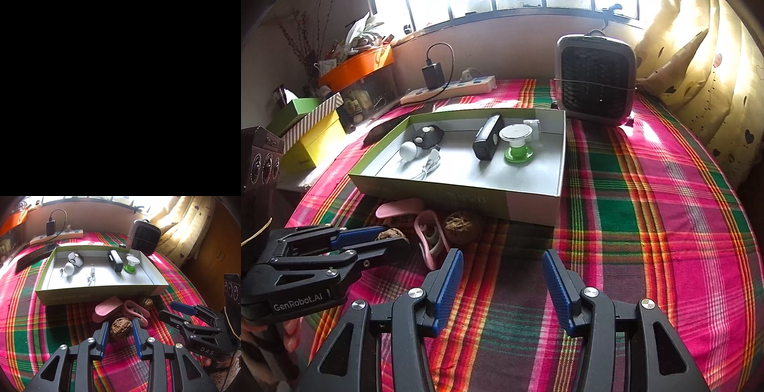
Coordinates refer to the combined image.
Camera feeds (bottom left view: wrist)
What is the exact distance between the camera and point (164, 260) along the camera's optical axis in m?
0.395

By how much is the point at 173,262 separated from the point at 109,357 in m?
1.001

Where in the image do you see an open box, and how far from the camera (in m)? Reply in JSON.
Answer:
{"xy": [97, 295], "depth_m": 0.136}

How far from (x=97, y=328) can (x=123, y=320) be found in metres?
0.040

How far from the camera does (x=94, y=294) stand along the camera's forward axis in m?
0.130

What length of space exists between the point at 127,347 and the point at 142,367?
0.124ft

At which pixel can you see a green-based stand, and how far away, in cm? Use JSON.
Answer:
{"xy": [130, 264], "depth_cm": 21.6}

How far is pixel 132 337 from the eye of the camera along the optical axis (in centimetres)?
12.9

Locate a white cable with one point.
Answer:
(92, 276)

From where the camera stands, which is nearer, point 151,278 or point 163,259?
point 151,278

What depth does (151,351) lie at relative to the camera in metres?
0.067

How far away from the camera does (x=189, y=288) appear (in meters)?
0.304

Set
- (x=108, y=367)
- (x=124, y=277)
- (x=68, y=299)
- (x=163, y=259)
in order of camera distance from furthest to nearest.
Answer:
(x=163, y=259)
(x=124, y=277)
(x=68, y=299)
(x=108, y=367)

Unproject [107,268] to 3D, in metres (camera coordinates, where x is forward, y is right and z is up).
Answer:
(0.207, -0.032, 0.069)

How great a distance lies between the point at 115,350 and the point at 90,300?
8.2cm

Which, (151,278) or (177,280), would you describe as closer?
(151,278)

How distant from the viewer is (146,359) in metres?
0.064

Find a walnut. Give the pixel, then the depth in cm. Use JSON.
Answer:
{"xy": [121, 328], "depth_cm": 10.3}

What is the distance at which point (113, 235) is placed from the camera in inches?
16.92

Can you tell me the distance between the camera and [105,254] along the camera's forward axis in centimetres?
23.0

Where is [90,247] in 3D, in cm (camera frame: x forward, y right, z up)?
(19.7, -7.5, 12.7)
